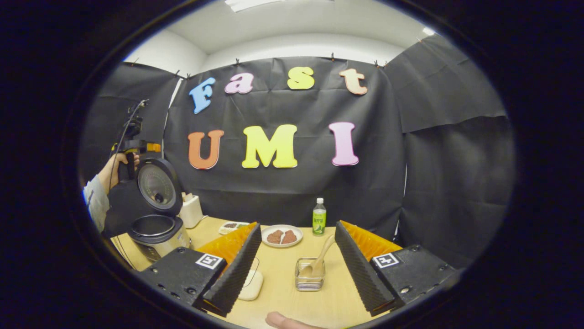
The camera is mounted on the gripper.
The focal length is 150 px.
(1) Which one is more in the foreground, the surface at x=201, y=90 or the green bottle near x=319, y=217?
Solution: green bottle near x=319, y=217
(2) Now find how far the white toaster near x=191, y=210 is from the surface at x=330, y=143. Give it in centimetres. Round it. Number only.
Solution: 94
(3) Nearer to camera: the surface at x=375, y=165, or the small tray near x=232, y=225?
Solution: small tray near x=232, y=225
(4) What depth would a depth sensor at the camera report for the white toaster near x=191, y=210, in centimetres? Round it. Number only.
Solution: 63
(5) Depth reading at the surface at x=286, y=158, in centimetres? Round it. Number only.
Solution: 92
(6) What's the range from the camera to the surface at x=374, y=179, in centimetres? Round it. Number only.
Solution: 85
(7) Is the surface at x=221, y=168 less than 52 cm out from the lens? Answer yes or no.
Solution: no
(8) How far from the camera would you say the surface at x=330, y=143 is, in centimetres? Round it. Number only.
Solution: 89
